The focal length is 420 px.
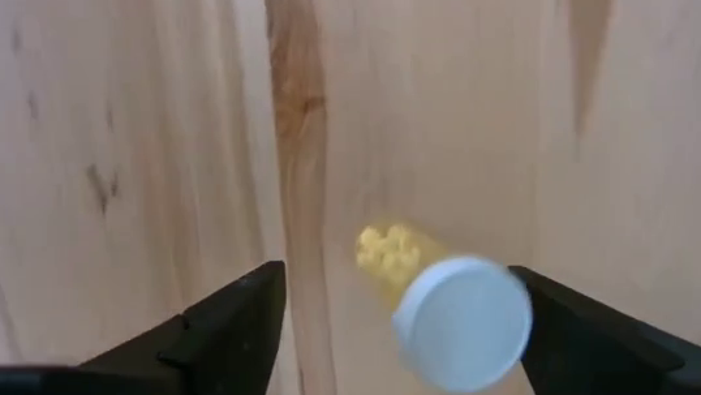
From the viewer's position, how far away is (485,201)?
0.168 meters

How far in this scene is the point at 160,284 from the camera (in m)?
0.146

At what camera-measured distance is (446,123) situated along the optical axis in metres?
0.159

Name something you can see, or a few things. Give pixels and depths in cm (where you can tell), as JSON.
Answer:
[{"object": "round-capped translucent pill bottle", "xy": [444, 310]}, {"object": "grained wood table", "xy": [138, 131], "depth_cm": 13.8}]

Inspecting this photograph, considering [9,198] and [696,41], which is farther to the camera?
[696,41]

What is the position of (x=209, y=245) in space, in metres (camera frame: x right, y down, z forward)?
(-0.049, 0.017, 0.148)

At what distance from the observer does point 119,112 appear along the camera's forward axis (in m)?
0.136

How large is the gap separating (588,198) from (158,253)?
172 millimetres

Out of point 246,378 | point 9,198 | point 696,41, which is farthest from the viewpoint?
point 696,41

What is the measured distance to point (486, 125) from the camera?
0.163 meters

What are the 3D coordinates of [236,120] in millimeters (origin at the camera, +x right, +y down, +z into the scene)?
(-38, -26, 143)

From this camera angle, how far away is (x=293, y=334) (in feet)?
0.522

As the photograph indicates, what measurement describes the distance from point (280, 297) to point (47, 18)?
10.9 cm

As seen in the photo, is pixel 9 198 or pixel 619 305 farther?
pixel 619 305

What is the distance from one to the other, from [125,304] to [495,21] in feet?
0.547

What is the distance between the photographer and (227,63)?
0.140 m

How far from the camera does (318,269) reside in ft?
0.516

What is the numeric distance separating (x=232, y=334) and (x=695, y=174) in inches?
8.55
